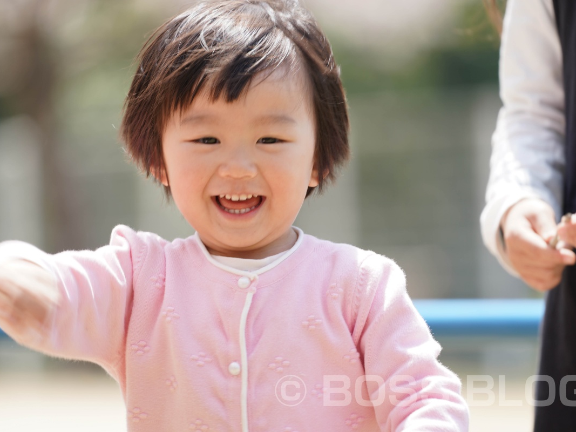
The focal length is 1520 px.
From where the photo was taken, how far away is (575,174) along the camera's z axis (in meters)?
2.84

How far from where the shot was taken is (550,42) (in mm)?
3059

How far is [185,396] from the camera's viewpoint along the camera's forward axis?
228 centimetres

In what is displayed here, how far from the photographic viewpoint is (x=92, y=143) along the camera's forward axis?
16608 millimetres

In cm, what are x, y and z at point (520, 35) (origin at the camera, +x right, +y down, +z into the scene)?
(48, -37, 314)

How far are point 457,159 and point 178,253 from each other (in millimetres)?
12608

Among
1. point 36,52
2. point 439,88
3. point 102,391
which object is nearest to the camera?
point 102,391

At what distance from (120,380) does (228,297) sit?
23cm

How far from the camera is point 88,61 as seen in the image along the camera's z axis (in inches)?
623

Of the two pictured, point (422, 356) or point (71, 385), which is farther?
point (71, 385)

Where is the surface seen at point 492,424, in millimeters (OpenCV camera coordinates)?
(1207, 1234, 9016)

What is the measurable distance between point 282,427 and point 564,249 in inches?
23.7

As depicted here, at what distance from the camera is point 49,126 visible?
14921mm

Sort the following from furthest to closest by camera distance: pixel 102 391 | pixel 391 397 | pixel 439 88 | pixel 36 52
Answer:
pixel 439 88, pixel 36 52, pixel 102 391, pixel 391 397

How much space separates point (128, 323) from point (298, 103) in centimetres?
45

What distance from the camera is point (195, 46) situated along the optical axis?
246cm

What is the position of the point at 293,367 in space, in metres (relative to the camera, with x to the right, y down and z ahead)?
(0.01, 0.23, 2.30)

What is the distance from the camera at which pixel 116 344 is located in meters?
2.38

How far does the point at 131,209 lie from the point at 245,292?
13.8m

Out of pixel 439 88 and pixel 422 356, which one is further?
pixel 439 88

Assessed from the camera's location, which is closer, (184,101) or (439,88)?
(184,101)

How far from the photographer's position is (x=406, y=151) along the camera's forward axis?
1557 centimetres

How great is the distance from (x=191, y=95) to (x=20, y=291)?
1.82 feet
